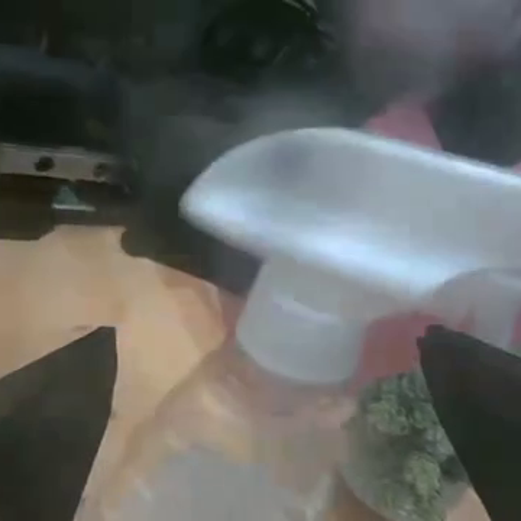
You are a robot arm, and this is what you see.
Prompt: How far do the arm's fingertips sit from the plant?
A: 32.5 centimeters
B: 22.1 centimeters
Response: B: 22.1 centimeters

